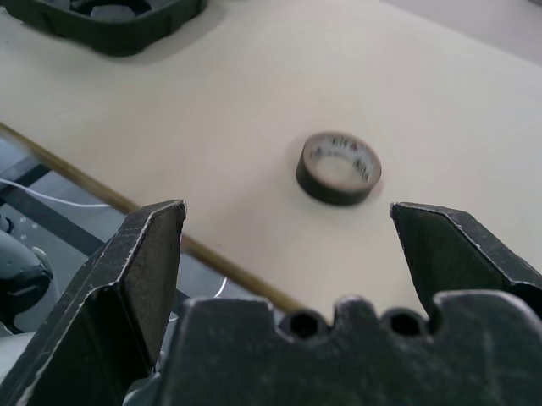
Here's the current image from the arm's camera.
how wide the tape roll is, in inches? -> 2.0
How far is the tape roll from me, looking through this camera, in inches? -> 8.5
